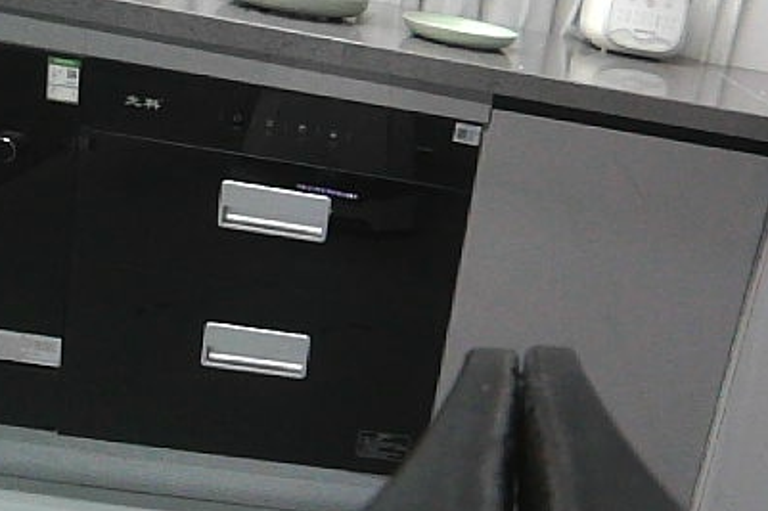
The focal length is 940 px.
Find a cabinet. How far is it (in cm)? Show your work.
Position in the image: (611, 289)
Endpoints: (459, 268), (736, 331)
Span in pixels = sqrt((736 - 459)^2 + (331 - 268)^2) = 284 px
Real span ≈ 46.2 cm
Distance from the camera = focal length * real span / span in pixels = 940 * 46.2 / 284 = 152.9 cm
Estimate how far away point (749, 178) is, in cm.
147.2
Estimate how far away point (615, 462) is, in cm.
8.8
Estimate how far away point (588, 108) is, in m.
1.43
